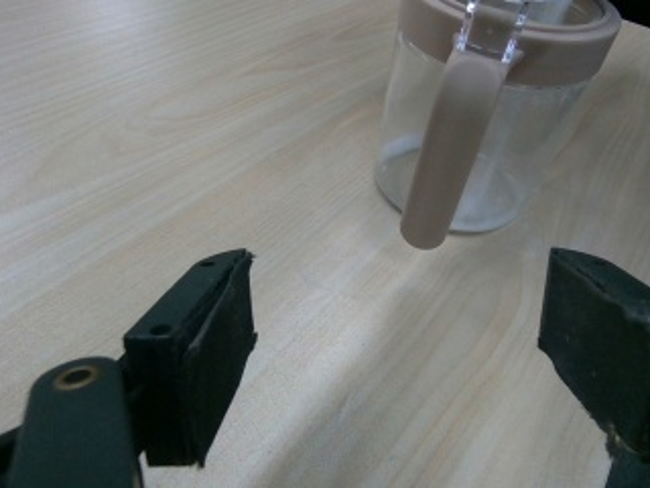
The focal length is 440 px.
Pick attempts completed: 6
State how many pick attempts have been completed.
6 pick attempts

For point (281, 98) and point (27, 283), which is farther from the camera?
point (281, 98)

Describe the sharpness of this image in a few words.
Slightly soft and grainy.

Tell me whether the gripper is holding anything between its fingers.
No, there is nothing held between the gripper's fingers.

Which lies at a shorter distance from the camera: point (616, 310) or the pitcher at (482, 131)?
point (616, 310)

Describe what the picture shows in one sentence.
A clear container with a beige handle and rim stands on a light wood-grain surface, with two dark gripper fingers in the foreground.

